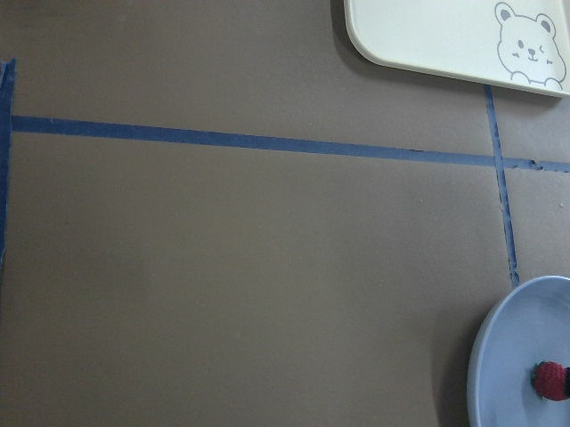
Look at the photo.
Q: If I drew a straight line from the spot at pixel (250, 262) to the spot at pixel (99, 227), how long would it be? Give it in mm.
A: about 99 mm
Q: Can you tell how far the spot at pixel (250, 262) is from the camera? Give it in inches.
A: about 11.3 in
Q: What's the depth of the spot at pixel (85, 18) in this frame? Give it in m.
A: about 0.272 m
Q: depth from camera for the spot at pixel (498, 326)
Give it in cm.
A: about 34.6 cm
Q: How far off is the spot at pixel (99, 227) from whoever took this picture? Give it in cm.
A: about 25.4 cm
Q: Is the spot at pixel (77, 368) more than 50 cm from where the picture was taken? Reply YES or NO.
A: NO
